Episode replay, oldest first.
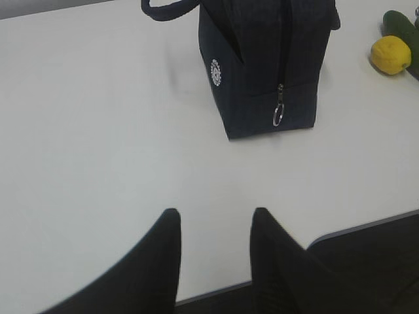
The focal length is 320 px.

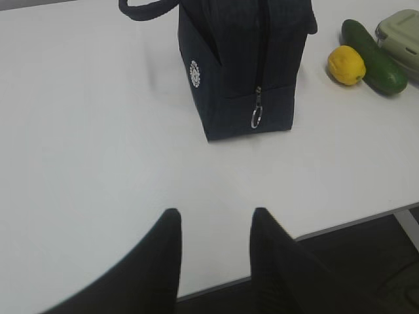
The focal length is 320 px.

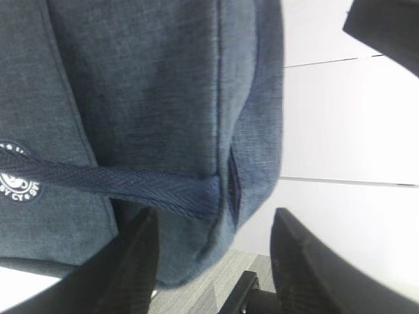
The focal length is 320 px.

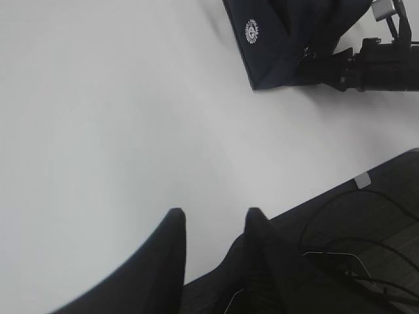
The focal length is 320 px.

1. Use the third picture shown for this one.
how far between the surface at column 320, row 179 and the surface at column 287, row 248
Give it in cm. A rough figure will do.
101cm
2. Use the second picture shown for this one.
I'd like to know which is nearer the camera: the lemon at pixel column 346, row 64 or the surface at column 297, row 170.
The surface at column 297, row 170 is closer to the camera.
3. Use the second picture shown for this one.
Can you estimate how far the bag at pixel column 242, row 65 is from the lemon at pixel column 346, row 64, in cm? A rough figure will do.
Estimated: 22cm.
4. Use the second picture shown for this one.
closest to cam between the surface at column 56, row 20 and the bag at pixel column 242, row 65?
That would be the bag at pixel column 242, row 65.
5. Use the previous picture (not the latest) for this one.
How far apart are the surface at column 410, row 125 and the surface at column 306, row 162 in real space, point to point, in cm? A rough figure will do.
I'd say 30cm.
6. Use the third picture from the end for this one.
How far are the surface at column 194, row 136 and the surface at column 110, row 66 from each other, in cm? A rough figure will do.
~19cm
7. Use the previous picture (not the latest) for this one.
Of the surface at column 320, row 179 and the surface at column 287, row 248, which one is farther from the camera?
The farther one is the surface at column 320, row 179.
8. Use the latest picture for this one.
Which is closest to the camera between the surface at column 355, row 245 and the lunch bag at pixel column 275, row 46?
The lunch bag at pixel column 275, row 46.
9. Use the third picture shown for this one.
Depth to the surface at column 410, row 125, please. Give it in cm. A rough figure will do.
Depth: 86cm.
